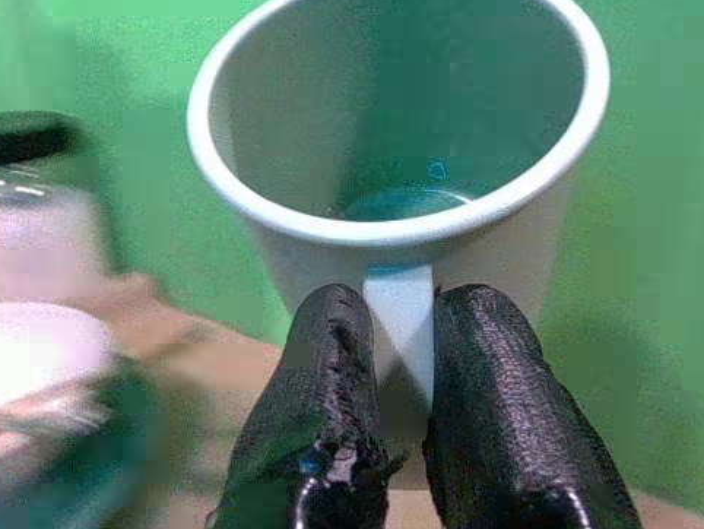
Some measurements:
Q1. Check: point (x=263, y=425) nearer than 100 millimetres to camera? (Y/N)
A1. Y

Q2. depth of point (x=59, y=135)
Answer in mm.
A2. Maybe 453 millimetres.

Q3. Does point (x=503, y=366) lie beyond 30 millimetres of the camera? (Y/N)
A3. Y

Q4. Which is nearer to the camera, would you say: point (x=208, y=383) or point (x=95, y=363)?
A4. Point (x=95, y=363), it seems.

